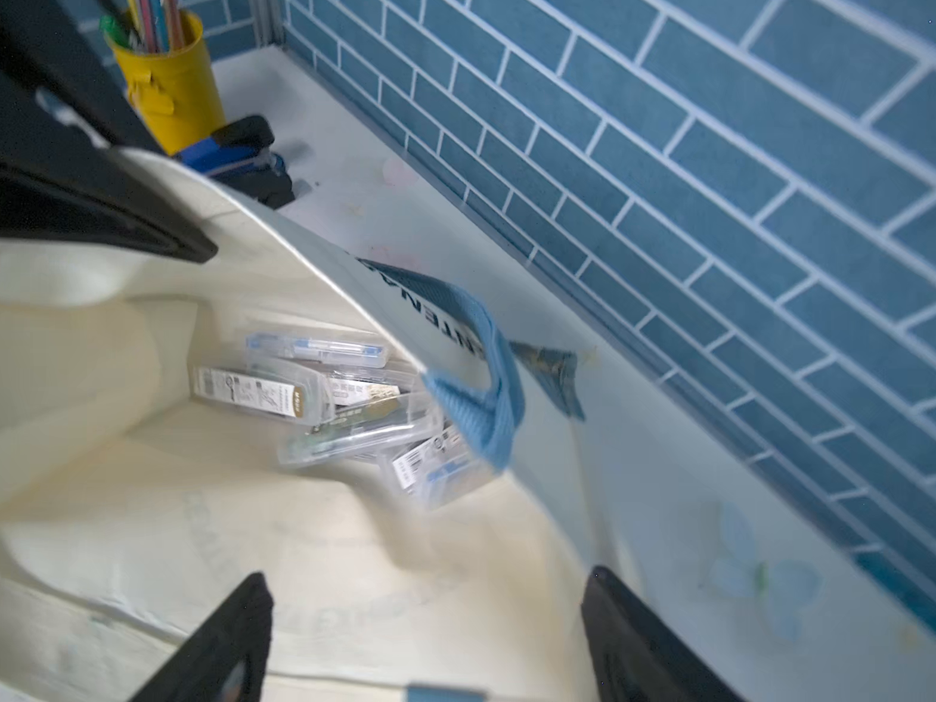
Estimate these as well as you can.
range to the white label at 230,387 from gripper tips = 27.3 centimeters
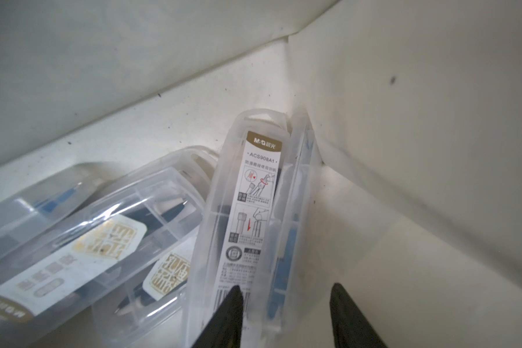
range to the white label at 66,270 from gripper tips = 11.5 centimeters
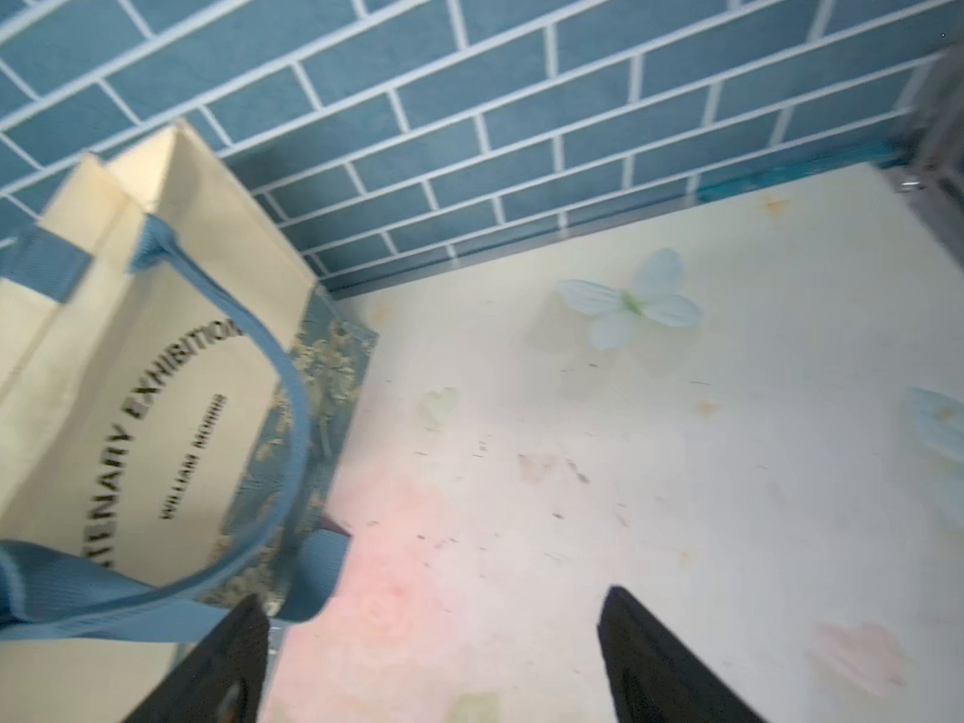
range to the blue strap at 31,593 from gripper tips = 19.8 centimeters
